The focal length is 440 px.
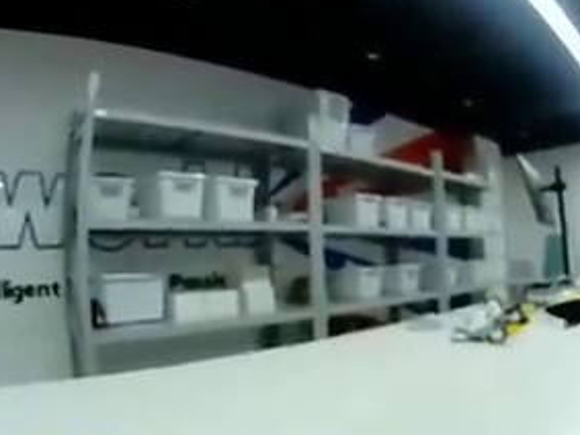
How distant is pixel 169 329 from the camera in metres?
2.35

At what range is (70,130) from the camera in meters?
2.57

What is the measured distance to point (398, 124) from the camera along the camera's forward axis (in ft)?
15.15

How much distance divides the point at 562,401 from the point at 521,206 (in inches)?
211.62

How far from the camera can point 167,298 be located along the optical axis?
2539 millimetres

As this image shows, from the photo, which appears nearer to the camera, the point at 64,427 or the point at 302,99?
the point at 64,427

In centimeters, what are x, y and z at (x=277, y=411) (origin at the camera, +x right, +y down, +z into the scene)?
(-3.0, 34.2, 72.1)

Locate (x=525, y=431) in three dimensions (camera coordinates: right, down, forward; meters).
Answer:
(0.330, 0.307, 0.501)

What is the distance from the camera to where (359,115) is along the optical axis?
4.26m

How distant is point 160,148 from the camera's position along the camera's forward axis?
2.82m

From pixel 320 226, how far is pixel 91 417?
2.28 meters

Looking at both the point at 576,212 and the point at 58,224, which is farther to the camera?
the point at 576,212

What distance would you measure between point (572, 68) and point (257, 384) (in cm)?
460.0

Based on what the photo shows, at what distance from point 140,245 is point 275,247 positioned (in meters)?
1.10

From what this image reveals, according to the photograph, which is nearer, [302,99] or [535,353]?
[535,353]

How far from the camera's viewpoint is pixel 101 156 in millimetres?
2666

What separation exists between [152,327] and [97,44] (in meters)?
1.97

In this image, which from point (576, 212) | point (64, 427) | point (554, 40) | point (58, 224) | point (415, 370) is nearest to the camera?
point (64, 427)

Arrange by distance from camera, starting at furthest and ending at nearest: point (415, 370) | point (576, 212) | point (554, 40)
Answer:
point (576, 212) → point (554, 40) → point (415, 370)

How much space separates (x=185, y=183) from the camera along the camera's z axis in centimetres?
231.7

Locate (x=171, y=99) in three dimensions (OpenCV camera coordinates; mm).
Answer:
(-897, -872, 3071)

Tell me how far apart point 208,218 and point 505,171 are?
4638 mm

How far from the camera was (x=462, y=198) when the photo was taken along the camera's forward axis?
184.29 inches
